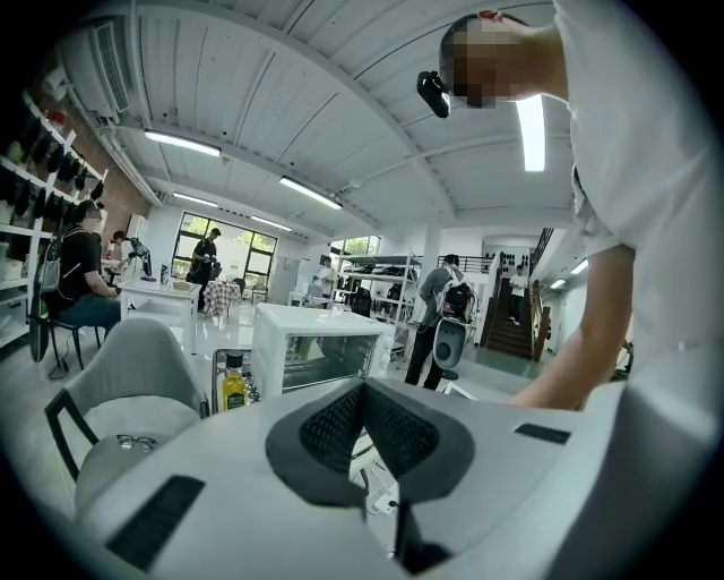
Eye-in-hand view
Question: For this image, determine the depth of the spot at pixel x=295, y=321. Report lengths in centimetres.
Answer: 40.9

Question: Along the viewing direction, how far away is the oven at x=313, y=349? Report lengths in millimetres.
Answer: 603

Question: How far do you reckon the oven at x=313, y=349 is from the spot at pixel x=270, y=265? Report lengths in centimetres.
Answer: 531.0

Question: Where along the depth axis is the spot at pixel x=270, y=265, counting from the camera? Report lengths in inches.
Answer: 199.4

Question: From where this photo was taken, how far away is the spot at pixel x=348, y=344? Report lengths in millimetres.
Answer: 675

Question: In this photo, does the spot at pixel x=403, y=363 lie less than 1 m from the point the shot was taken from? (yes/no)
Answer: no

